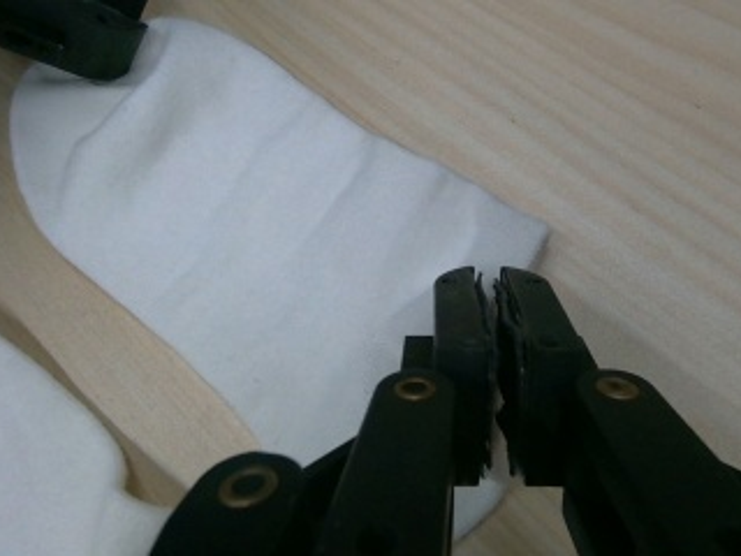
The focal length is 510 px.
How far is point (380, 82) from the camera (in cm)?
15.2
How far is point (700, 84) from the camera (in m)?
0.140
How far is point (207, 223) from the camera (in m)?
0.146
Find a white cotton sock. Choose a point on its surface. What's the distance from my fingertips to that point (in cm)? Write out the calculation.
Where the fingertips would meet: at (483, 307), depth ≈ 11.2 cm
White cotton sock: at (265, 228), depth ≈ 14.3 cm
Ahead = object depth - fingertip depth = 14.3 - 11.2 = 3.1 cm
Right of the fingertips ≈ -6.0 cm
Down from the fingertips ≈ -2.1 cm
Straight-line distance = sqrt(ahead^2 + right^2 + down^2) = sqrt(3.1^2 + (-6.0)^2 + (-2.1)^2) = 7.1 cm
